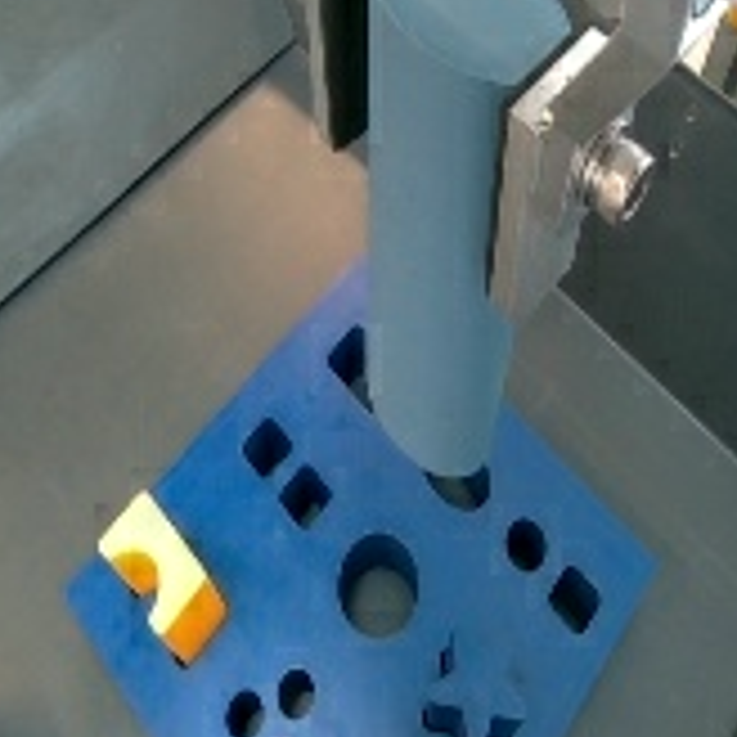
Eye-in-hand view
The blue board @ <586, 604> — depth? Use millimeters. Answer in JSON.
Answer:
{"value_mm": 390}
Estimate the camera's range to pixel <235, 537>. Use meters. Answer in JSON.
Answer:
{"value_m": 0.394}
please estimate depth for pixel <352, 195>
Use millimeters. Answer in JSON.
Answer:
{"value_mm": 538}
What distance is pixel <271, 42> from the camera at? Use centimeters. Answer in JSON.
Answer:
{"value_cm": 58.7}
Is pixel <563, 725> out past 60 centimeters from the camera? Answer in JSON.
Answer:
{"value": false}
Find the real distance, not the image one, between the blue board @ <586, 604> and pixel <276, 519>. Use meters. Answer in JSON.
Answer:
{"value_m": 0.177}
